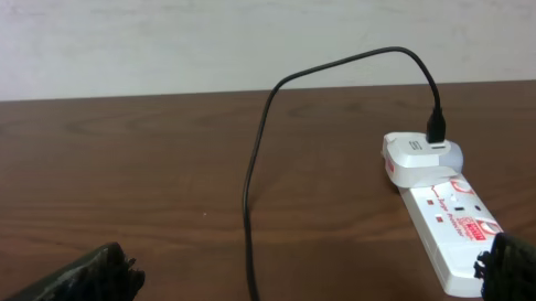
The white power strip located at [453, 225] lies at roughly 299 mm from the camera.
